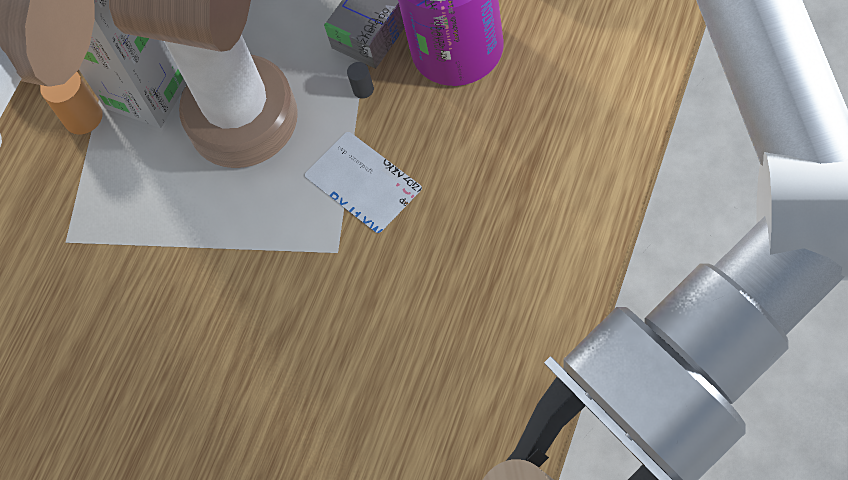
true distance the card at x=363, y=182 to the cylinder at x=74, y=105: 25 centimetres
the cap at x=360, y=80 to the spot at pixel x=435, y=52 straight line: 7 centimetres
direct distance the spot at pixel x=742, y=299–the spot at pixel x=777, y=252: 3 centimetres
larger camera distance the cap at x=360, y=80 or the spot at pixel x=777, y=252: The cap at x=360, y=80
